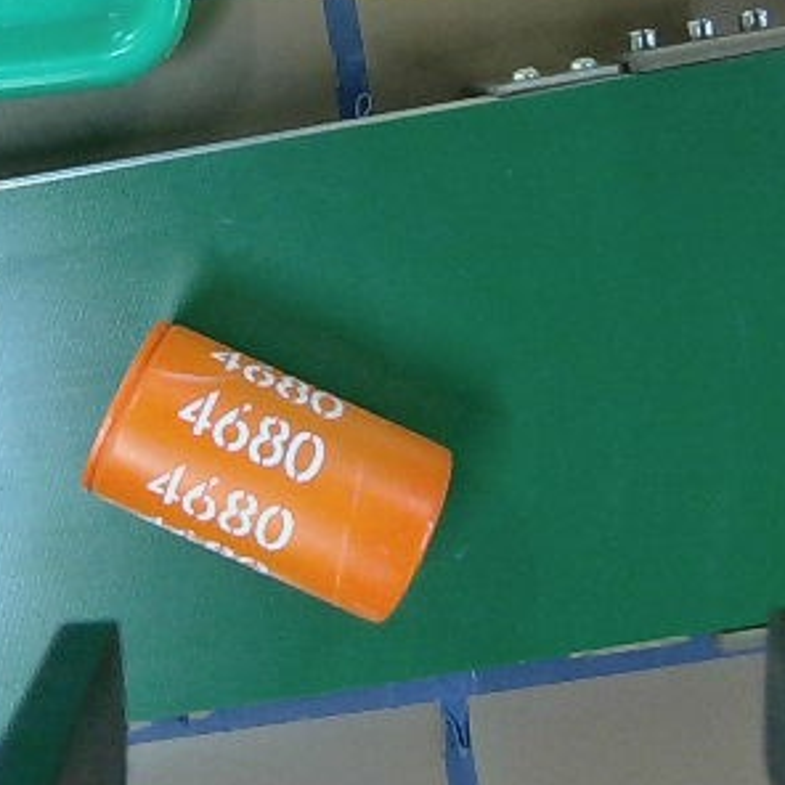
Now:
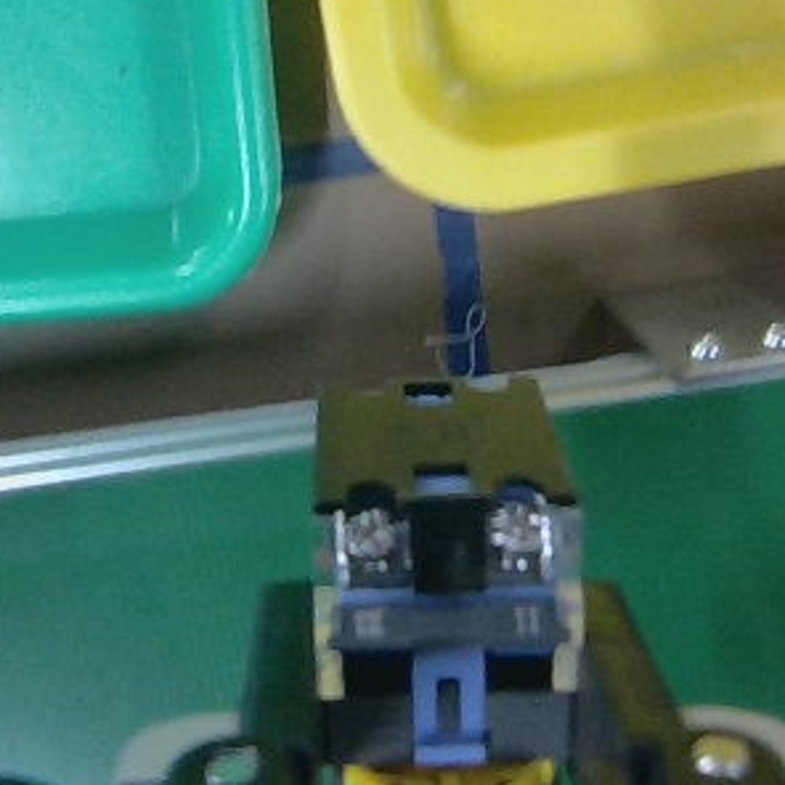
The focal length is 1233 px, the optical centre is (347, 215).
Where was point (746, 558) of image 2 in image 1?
[561, 238]
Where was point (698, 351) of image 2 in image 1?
[519, 76]
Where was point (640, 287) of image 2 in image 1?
[497, 71]
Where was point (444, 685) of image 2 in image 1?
moved
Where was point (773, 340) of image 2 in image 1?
[577, 66]
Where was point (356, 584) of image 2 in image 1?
moved
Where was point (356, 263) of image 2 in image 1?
[262, 60]
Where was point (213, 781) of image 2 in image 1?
on the gripper
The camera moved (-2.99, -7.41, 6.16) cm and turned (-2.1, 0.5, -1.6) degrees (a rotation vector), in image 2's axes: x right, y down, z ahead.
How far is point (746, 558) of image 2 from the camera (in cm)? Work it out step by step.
Match in image 1: (561, 238)
Lens distortion: small
Without the rotation = (561, 238) rotated by (2.1, -0.5, 1.6) degrees = (550, 199)
Parallax in y = 199 - 558 = -359 px
Pixels from centre = 199 - 215 = -16 px
Depth = (focal length * move down - pixels from centre * move ahead) / parallax = (1233 * (-7.41) - (-16) * 6.16) / (-359) = (-9136.53 - (-98.56)) / (-359) = -9037.97 / (-359) = 25.2 cm
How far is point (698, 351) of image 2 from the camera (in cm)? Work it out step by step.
Match in image 1: (519, 76)
Lens distortion: small
Without the rotation = (519, 76) rotated by (2.1, -0.5, 1.6) degrees = (513, 35)
Parallax in y = 35 - 351 = -316 px
Pixels from centre = 35 - 215 = -180 px
Depth = (focal length * move down - pixels from centre * move ahead) / parallax = (1233 * (-7.41) - (-180) * 6.16) / (-316) = (-9136.53 - (-1108.8)) / (-316) = -8027.73 / (-316) = 25.4 cm
